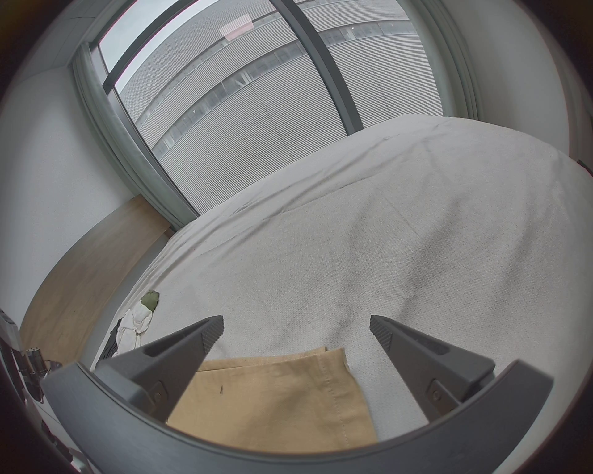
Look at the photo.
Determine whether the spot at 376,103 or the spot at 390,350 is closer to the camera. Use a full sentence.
Looking at the spot at 376,103 and the spot at 390,350, the camera sits closer to the spot at 390,350.
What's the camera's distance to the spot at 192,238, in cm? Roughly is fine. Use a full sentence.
The camera sees the spot at 192,238 at a depth of 69 cm.
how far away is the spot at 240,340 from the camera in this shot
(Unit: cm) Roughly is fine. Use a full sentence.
The distance from the camera to the spot at 240,340 is 17 cm.
